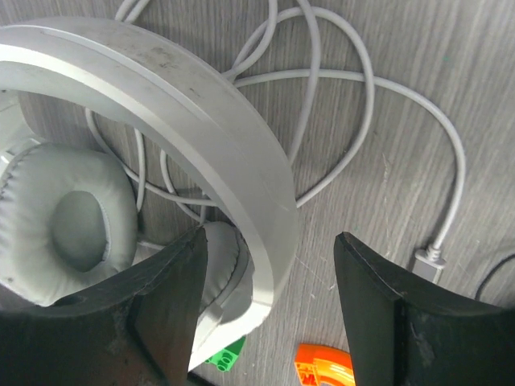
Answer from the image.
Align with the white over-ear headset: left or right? left
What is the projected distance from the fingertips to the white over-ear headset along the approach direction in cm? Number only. 4.2
